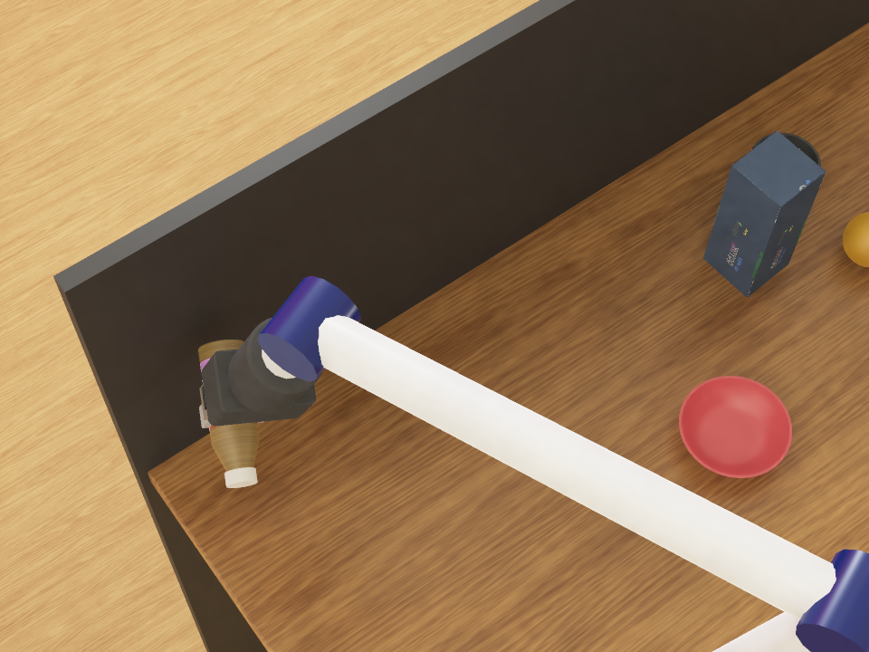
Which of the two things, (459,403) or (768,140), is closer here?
(459,403)

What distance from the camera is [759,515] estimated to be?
1.618 metres

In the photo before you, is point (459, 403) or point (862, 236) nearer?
point (459, 403)

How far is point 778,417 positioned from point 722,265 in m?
0.199

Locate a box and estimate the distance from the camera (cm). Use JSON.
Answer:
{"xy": [762, 213], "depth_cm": 161.9}

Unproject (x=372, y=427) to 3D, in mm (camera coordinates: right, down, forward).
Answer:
(-68, 112, 1665)

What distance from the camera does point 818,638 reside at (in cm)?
101.5

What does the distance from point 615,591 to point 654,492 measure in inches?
20.83

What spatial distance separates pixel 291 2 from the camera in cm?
303.6

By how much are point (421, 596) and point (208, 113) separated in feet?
5.092

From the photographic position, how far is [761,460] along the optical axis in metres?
1.639

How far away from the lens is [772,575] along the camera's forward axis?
1029mm

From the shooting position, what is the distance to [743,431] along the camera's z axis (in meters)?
1.662

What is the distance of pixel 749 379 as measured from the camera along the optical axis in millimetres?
1664

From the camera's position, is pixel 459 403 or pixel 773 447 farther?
pixel 773 447

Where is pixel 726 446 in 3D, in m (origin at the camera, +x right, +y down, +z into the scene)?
(0.319, 0.132, 1.653)

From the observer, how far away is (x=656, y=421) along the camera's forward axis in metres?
1.672

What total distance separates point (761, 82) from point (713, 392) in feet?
1.452
